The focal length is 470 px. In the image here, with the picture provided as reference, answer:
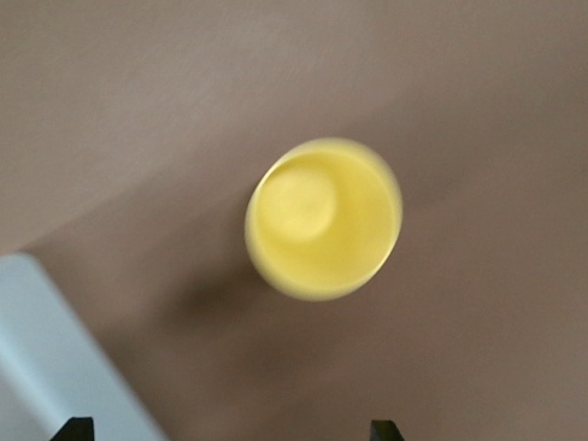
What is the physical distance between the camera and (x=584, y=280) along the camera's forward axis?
36.1 cm

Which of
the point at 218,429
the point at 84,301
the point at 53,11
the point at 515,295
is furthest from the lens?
the point at 515,295

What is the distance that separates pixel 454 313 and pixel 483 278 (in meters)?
0.033

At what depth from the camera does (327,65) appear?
30.4cm

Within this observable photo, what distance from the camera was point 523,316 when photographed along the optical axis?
0.357m

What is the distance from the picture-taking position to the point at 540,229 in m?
0.348

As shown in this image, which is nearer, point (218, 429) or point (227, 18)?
point (227, 18)

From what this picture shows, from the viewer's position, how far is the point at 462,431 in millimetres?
363

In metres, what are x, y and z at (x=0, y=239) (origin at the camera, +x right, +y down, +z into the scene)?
(-0.186, 0.011, 0.282)

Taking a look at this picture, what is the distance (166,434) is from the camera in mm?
321

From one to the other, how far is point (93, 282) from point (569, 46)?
35.5cm

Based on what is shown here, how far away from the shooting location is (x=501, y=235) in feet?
1.127

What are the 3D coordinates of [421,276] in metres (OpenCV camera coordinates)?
(0.090, 0.040, 0.338)

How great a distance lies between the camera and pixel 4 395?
29.6 cm

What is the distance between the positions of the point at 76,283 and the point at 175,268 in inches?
2.56

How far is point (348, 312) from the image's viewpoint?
1.088 ft

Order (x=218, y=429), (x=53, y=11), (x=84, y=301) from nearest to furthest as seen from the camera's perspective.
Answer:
1. (x=53, y=11)
2. (x=84, y=301)
3. (x=218, y=429)

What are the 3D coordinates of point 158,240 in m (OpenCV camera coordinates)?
(-0.089, 0.013, 0.301)

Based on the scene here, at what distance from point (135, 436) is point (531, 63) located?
0.357 metres

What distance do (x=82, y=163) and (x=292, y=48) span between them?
0.489 feet

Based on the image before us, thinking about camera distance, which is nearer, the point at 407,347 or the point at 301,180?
the point at 301,180

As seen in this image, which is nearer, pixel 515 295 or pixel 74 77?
pixel 74 77

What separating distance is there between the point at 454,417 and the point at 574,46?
0.912 feet
